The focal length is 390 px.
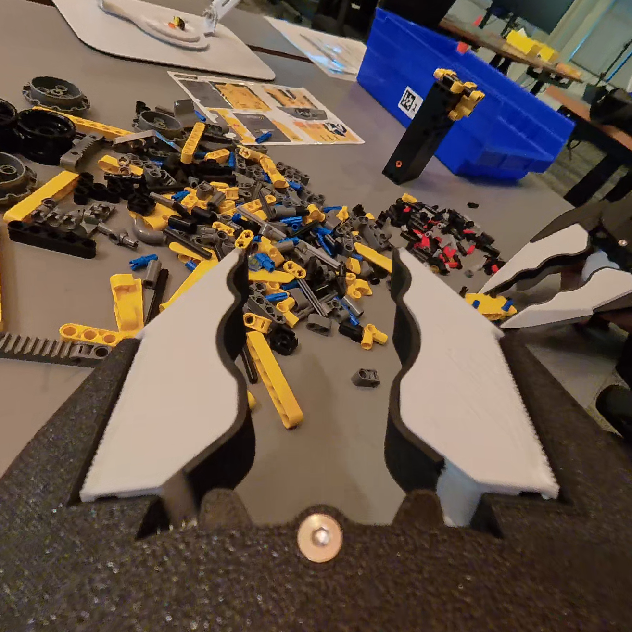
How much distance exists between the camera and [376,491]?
0.190 metres

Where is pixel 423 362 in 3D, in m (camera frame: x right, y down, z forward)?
(0.024, 0.010, 0.086)

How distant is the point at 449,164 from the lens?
1.689ft

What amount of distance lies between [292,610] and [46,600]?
32 millimetres

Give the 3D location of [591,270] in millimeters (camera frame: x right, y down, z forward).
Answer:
(231, -40, 318)

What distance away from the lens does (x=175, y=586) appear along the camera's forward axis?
0.050 metres

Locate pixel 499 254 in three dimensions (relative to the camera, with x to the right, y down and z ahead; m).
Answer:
(0.200, -0.068, 0.411)

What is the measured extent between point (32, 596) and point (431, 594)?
5.0 cm

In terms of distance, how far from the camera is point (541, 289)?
1.313 feet

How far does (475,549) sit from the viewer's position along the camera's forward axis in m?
0.053

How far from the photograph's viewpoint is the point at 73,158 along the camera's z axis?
0.231m

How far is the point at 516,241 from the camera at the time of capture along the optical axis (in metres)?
0.452

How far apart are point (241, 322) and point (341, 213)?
230 mm

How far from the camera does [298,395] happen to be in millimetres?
206

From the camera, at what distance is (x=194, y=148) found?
0.931 ft

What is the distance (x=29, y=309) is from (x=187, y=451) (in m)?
0.157

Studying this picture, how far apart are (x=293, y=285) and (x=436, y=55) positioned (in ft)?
1.443
